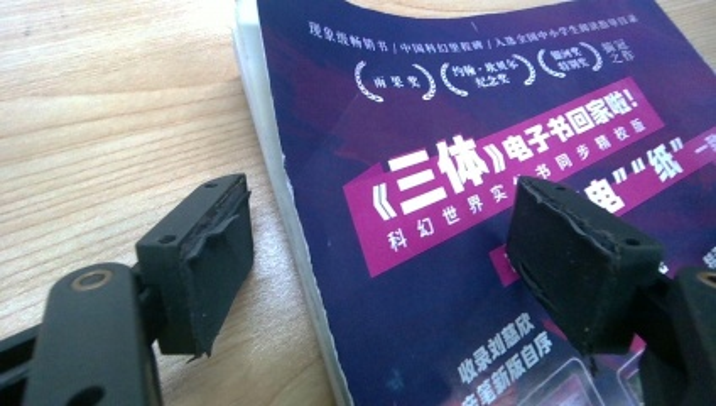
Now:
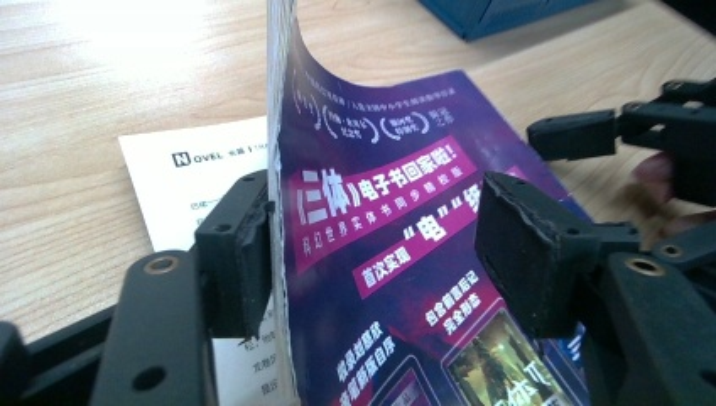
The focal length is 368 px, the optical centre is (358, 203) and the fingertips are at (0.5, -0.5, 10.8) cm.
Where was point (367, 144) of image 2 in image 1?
[518, 88]
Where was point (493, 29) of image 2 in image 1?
out of view
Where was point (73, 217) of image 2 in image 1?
[179, 133]
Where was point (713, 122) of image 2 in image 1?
out of view
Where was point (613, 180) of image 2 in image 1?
out of view
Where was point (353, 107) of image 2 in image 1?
[498, 45]
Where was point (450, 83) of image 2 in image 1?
[629, 7]
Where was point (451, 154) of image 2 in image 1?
[631, 102]
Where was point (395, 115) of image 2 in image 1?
[559, 46]
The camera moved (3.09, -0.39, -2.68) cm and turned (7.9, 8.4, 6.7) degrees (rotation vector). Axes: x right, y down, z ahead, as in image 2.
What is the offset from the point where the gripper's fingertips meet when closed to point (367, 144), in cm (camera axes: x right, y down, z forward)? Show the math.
In image 1: (518, 88)
Lens distortion: small
With the camera's turn undone = (518, 88) rotated by (-7.9, -8.4, -6.7) degrees = (443, 132)
Shift in x = 443 - 367 = 76 px
Pixels from centre = 443 - 358 = 85 px
Depth = (focal length * move right - pixels from centre * move ahead) / shift = (368 * 3.09 - 85 * (-2.68)) / 76 = (1137.12 - (-227.8)) / 76 = 1364.92 / 76 = 18.0 cm
Right of the camera = (x - centre x) * depth / focal length = (367 - 358) * 18.0 / 368 = 0.4 cm
Down from the camera = (y - centre y) * depth / focal length = (144 - 203) * 18.0 / 368 = -2.9 cm
Offset = (right, down, depth) - fingertips = (0.4, -2.9, 18.0) - (0.5, -0.5, 10.8) = (-0.1, -2.4, 7.2) cm
Between the fingers? no
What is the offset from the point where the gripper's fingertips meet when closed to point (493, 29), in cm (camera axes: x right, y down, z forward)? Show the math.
In image 1: out of view, so can't triangulate
Depth ≈ 26.3 cm
Right of the camera ≈ 9.8 cm
Down from the camera ≈ -12.5 cm
Offset = (right, down, depth) - fingertips = (9.8, -12.5, 26.3) - (0.5, -0.5, 10.8) = (9.3, -12.0, 15.5) cm
Between the fingers? no
